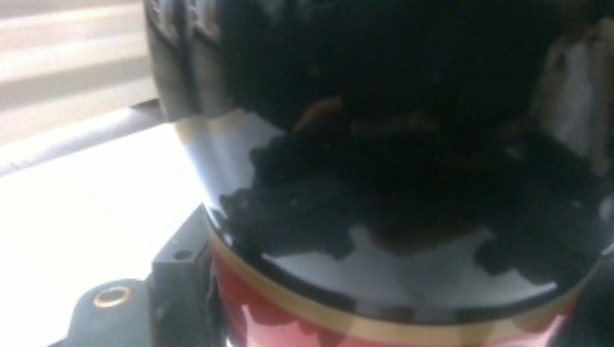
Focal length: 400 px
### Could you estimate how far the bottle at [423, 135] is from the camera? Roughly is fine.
about 4cm

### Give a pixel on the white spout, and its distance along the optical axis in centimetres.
no white spout in this image

